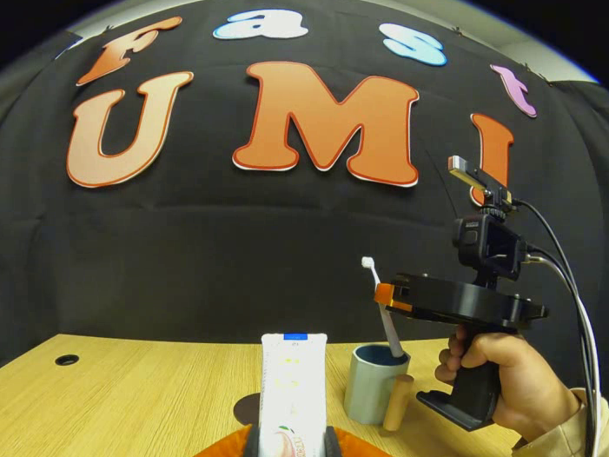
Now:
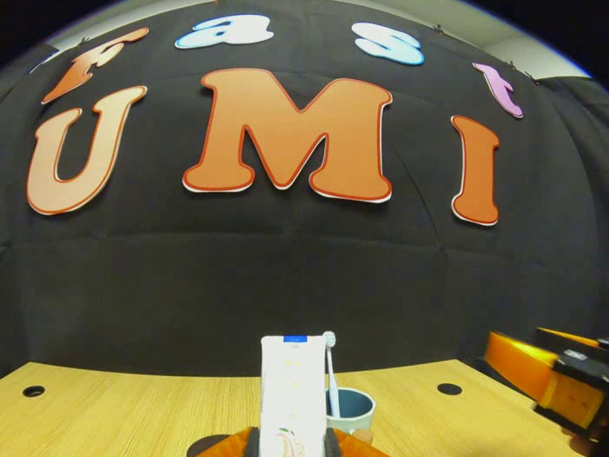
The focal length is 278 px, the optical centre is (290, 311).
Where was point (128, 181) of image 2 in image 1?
[176, 157]
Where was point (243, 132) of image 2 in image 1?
[288, 119]
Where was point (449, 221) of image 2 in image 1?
[468, 206]
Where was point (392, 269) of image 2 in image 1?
[417, 248]
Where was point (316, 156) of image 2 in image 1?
[353, 144]
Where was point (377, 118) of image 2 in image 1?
[406, 113]
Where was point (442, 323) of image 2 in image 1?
hidden
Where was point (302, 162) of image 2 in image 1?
[341, 148]
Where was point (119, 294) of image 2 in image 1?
[163, 262]
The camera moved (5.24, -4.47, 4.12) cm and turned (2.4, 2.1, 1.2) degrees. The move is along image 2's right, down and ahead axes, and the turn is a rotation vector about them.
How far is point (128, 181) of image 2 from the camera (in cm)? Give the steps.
Match in image 1: (176, 157)
Lens distortion: too large to triangulate
Depth ≈ 38.3 cm
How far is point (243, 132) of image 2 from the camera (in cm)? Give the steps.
Match in image 1: (288, 119)
Lens distortion: too large to triangulate
Depth ≈ 38.2 cm
